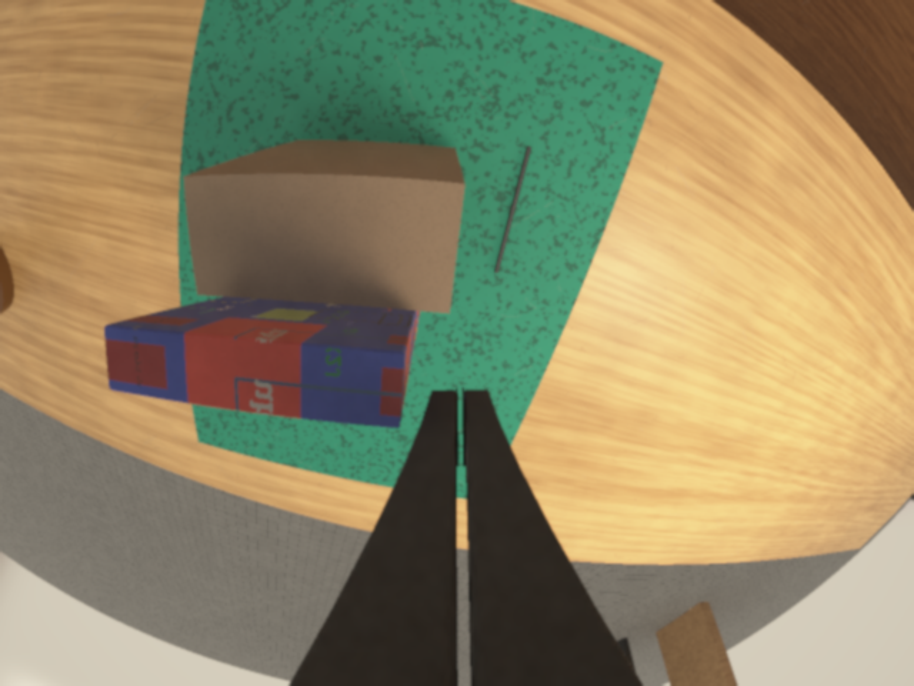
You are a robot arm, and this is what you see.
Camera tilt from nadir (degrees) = 31
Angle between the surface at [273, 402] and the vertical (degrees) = 70
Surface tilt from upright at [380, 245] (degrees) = 90
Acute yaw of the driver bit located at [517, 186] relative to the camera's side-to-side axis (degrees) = 78
